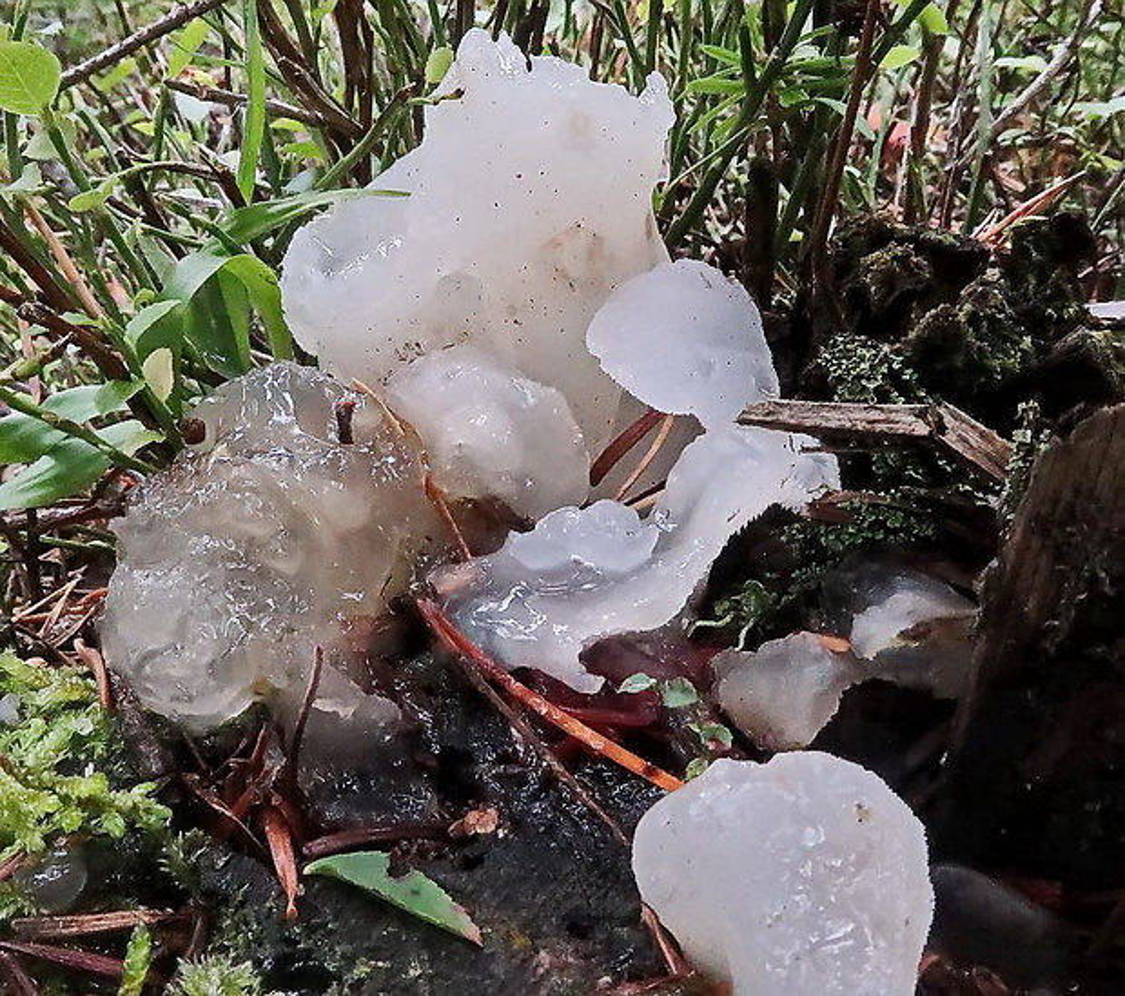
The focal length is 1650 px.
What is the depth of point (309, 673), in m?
0.201
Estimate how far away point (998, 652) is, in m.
0.186
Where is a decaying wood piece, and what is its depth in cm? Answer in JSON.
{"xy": [1055, 543], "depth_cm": 18.3}
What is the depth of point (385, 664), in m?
0.211
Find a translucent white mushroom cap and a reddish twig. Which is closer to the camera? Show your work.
Translucent white mushroom cap: pixel (492, 229), depth ≈ 22.5 cm
Reddish twig: pixel (541, 703), depth ≈ 20.3 cm
Depths: 20.3 < 22.5
Answer: reddish twig
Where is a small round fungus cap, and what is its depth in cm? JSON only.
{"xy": [684, 341], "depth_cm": 21.9}
